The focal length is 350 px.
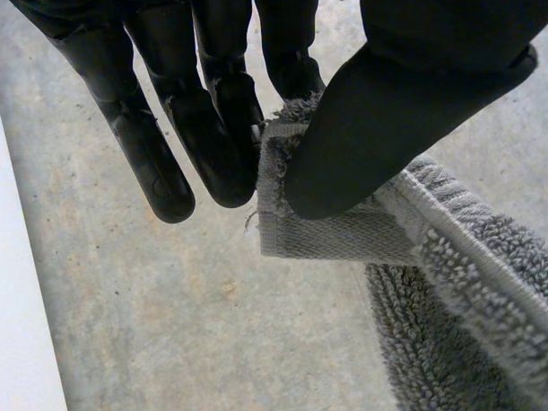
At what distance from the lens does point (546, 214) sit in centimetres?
76.9

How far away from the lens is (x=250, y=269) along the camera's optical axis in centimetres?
67.3

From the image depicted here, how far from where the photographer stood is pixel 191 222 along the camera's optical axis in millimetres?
683

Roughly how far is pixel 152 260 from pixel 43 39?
54.2cm

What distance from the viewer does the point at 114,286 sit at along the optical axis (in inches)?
25.33

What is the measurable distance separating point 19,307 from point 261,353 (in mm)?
407

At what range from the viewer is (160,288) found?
649 millimetres

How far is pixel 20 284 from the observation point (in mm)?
575

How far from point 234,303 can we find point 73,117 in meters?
0.499

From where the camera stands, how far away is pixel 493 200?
0.764 m

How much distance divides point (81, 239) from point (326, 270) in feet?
1.551

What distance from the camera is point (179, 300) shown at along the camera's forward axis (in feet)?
2.123

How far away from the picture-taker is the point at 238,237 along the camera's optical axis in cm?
68.4

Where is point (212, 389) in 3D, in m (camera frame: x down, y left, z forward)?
(0.329, 0.110, 0.618)

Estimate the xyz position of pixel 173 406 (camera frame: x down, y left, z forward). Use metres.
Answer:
(0.353, 0.176, 0.606)

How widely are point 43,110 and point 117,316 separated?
1.459 ft

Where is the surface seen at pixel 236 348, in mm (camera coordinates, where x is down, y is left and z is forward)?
(262, 69, 638)

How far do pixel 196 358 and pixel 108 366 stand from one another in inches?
6.03
